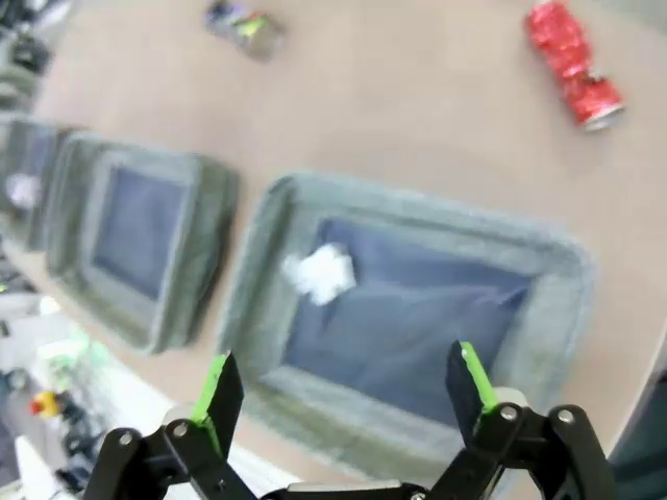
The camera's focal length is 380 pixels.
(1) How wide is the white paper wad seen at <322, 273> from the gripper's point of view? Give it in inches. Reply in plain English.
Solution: The white paper wad seen at <322, 273> is roughly 2.0 in across.
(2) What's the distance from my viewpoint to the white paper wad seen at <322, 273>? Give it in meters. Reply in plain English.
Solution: From the lens, the white paper wad seen at <322, 273> is about 0.343 m away.
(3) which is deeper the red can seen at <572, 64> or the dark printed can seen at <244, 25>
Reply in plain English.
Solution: Comparing the dark printed can seen at <244, 25> and the red can seen at <572, 64>, the more distant object is the dark printed can.
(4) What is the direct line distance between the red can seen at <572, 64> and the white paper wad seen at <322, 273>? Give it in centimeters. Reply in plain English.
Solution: Between the red can seen at <572, 64> and the white paper wad seen at <322, 273>, the distance is 30.0 cm.
